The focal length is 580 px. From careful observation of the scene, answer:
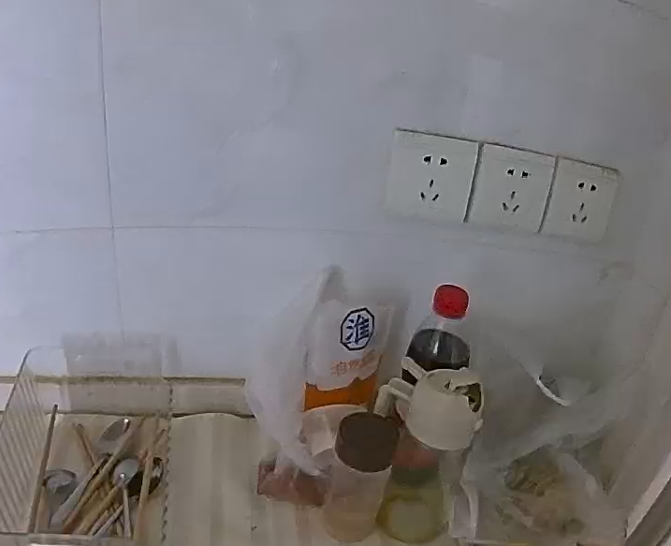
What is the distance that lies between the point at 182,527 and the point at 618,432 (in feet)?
1.648

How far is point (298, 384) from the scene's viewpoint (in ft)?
1.724

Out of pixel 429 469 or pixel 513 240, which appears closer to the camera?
pixel 429 469

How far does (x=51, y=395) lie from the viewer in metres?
0.590

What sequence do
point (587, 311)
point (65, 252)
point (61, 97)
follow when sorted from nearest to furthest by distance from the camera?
1. point (61, 97)
2. point (65, 252)
3. point (587, 311)

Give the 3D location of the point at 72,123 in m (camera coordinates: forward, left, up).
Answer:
(0.473, 0.226, 0.144)

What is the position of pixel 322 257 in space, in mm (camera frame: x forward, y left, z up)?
(578, 13, 16)

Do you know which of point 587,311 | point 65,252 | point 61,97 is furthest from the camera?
point 587,311

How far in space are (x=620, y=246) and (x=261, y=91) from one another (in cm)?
42.7

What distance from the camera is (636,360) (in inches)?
23.88

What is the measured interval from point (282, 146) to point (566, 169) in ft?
0.944

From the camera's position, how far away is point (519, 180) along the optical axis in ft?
1.843

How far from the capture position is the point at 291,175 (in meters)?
0.533

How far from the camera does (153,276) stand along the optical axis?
1.832 feet

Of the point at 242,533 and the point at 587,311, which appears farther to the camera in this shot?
the point at 587,311

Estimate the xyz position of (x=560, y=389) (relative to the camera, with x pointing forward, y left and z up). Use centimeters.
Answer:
(54.2, -22.7, -10.4)

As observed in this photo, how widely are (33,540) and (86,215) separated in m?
0.305

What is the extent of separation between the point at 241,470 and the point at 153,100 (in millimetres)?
374

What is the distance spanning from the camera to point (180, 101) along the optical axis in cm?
48.3

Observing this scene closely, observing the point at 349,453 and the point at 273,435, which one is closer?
the point at 349,453

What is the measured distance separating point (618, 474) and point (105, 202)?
64.1 centimetres

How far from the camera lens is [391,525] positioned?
52.4 cm

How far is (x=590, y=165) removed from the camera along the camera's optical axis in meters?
0.563
